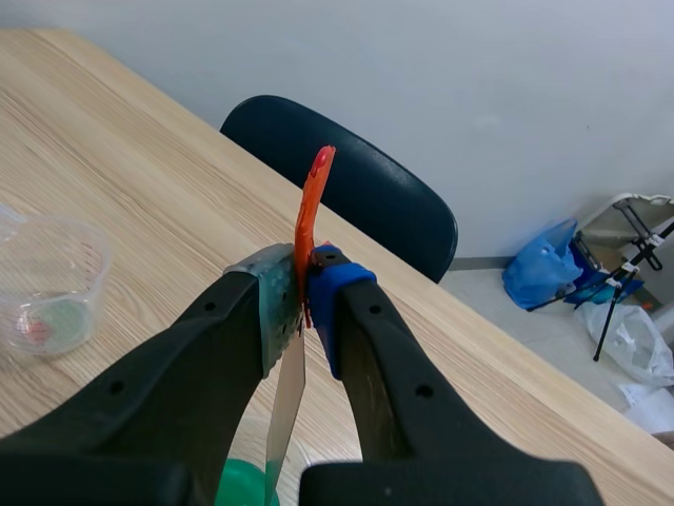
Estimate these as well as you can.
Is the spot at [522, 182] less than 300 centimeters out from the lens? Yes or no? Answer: yes
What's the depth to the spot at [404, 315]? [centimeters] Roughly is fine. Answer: 52 centimeters
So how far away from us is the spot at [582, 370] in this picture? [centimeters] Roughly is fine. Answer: 174 centimeters
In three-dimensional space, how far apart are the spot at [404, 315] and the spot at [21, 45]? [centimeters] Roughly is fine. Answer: 73 centimeters
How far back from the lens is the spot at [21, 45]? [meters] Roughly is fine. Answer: 0.65 meters
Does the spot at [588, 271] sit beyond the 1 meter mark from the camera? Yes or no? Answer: yes
